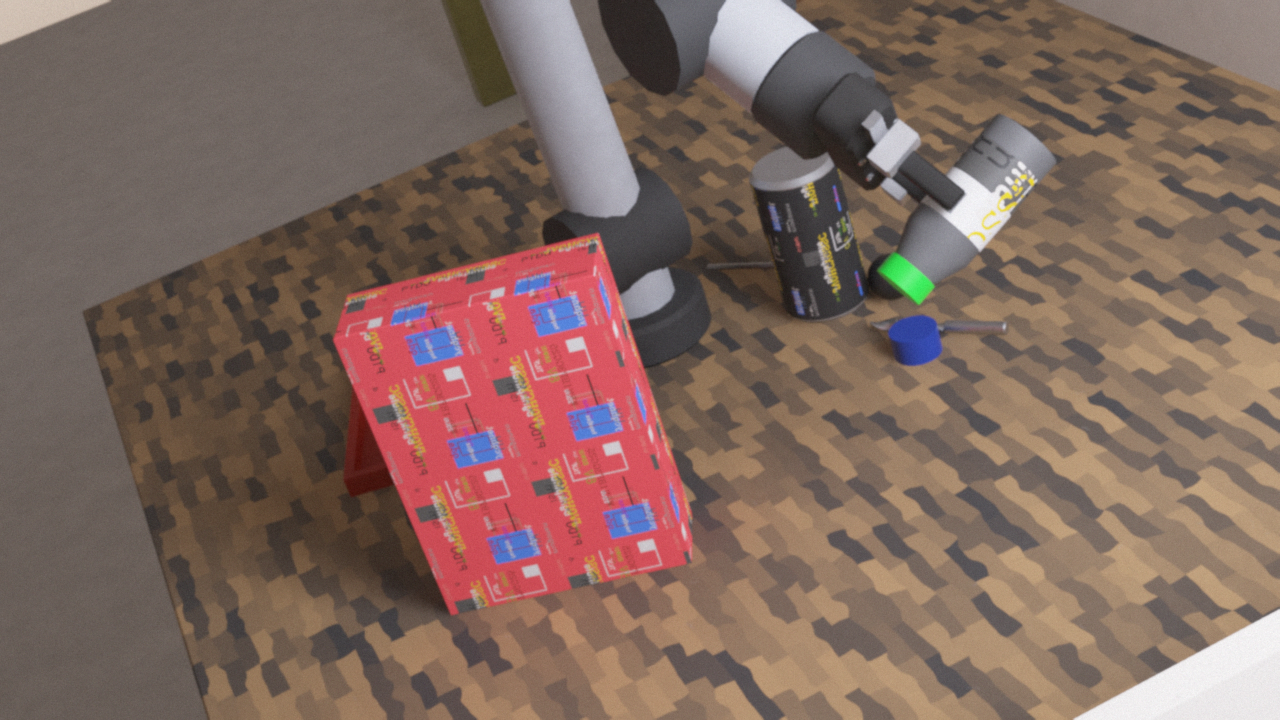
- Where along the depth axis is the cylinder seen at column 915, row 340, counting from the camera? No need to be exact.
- 1.3 m
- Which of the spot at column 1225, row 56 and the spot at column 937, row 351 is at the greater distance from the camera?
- the spot at column 1225, row 56
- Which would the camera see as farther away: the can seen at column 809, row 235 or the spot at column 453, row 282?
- the can seen at column 809, row 235
